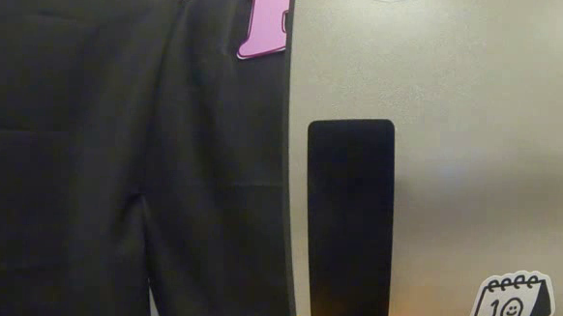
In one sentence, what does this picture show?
It shows dark fabric on the left beside a pale, smooth surface with a long black rounded strip on it, plus a pink item at the top and a small calendar-like sticker at the lower right.
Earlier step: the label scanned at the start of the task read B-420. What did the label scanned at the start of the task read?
It read B-420.
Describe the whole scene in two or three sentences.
The left side is filled with dark, creased fabric, and a pink flat object pokes in at the top next to it. The right side is a pale, slightly shiny panel with a black vertical strip that has rounded corners. In the lower right corner there is a cartoon calendar page with a smiley face on it.
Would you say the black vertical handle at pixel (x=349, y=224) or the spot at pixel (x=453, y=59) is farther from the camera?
the spot at pixel (x=453, y=59)
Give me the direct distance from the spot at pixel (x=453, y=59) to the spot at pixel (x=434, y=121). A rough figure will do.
4 centimeters
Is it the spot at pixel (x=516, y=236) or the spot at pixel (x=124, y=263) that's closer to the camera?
the spot at pixel (x=516, y=236)
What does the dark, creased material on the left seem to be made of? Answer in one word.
Fabric
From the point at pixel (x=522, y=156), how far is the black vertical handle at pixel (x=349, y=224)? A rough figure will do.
9 centimeters
